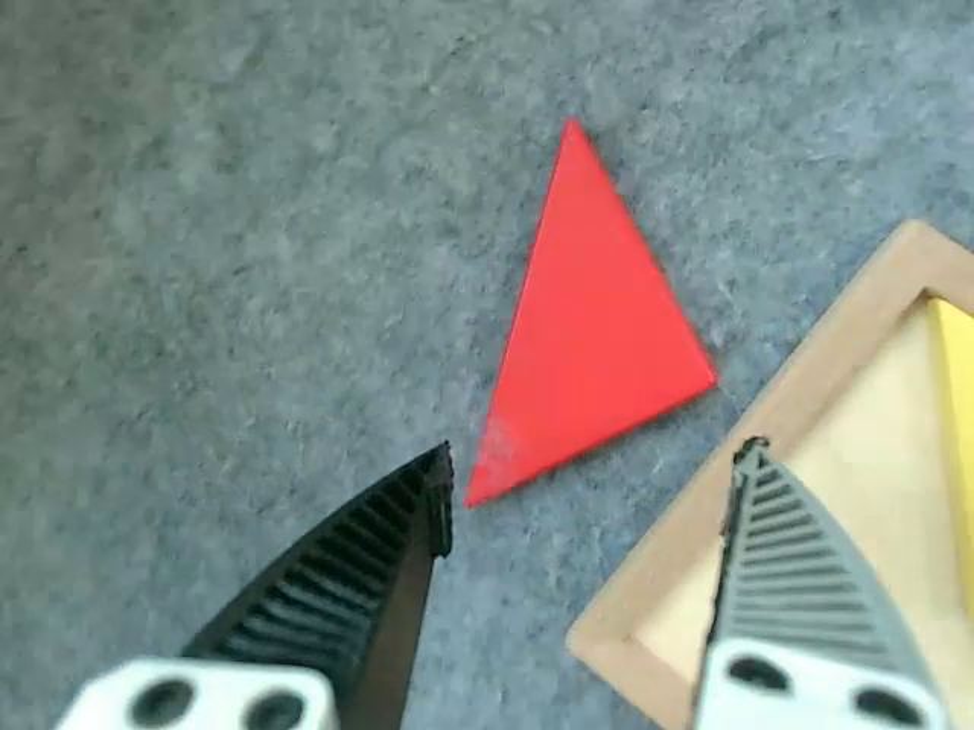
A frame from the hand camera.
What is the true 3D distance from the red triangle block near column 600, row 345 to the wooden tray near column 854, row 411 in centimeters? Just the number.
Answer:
5.5
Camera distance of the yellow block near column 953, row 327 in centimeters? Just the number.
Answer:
13.7
